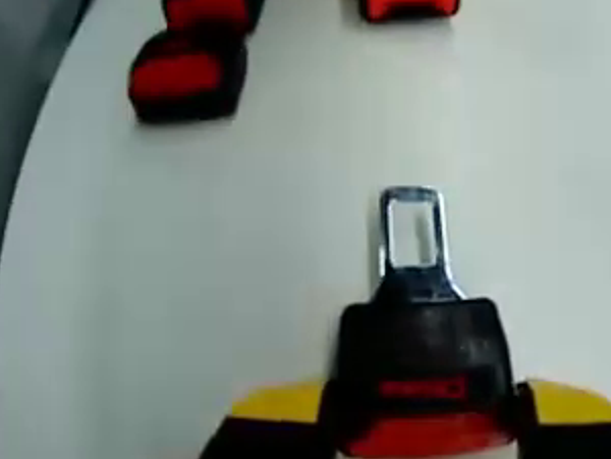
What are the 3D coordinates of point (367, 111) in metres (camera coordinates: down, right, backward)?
(-0.050, 0.025, -0.175)

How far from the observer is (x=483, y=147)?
0.159 m

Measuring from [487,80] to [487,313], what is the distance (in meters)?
0.112

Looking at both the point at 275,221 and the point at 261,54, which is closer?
the point at 275,221

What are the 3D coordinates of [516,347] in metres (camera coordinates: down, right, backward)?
(0.040, 0.067, -0.125)

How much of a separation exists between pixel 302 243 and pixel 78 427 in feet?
0.384

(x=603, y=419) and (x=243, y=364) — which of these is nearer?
(x=603, y=419)

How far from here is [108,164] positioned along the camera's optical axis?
0.613 ft

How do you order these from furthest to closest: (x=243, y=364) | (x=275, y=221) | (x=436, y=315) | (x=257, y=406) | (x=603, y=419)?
1. (x=275, y=221)
2. (x=243, y=364)
3. (x=436, y=315)
4. (x=257, y=406)
5. (x=603, y=419)

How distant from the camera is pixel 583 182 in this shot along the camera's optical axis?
145mm

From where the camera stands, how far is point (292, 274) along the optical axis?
0.150 metres

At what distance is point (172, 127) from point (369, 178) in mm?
95

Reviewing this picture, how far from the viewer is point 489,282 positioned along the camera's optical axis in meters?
0.136

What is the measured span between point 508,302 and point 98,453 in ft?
0.526

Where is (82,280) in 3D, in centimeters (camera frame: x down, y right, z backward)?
(2.2, -9.5, -16.3)

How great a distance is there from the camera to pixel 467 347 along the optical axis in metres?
0.111

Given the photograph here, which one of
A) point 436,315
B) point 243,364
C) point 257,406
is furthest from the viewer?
point 243,364

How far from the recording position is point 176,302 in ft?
0.501

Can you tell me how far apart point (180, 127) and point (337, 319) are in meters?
0.112

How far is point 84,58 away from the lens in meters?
0.229

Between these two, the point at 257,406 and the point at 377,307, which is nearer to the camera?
the point at 257,406

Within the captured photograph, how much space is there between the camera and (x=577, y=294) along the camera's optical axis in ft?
0.420

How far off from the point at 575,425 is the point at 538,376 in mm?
54
